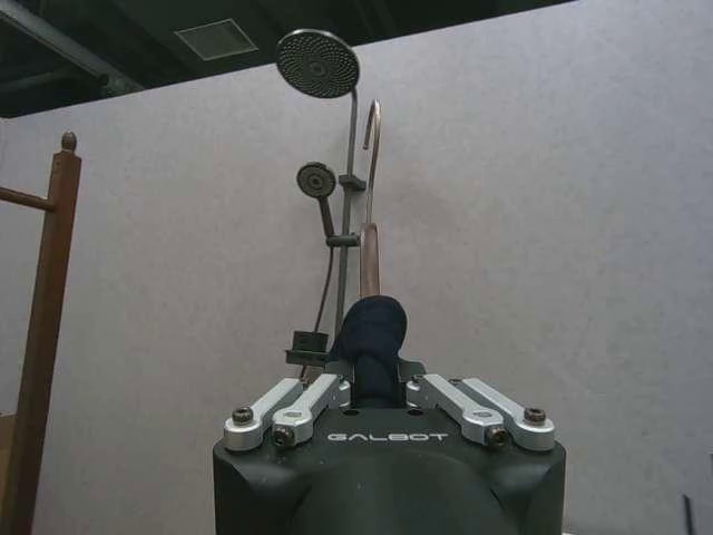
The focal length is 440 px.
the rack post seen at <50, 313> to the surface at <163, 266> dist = 93 cm.
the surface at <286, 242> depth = 151 cm.
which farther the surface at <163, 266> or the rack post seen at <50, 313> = The surface at <163, 266>.
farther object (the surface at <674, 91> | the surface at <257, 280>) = The surface at <257, 280>.
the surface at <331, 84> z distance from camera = 119 cm.
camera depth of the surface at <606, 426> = 108 cm.
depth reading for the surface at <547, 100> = 125 cm.
